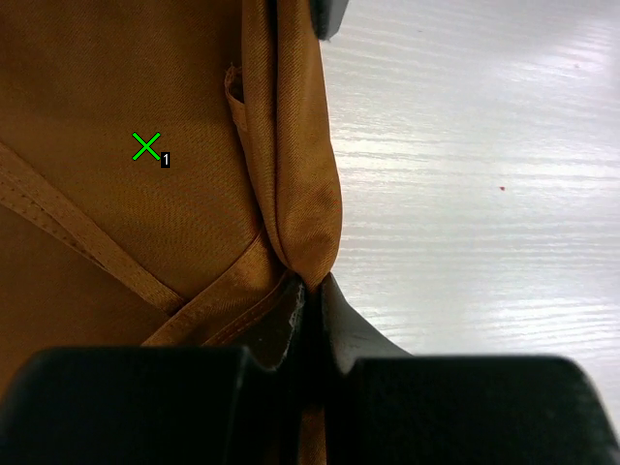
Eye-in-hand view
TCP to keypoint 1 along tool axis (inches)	1.2
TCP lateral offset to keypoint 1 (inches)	2.3 left
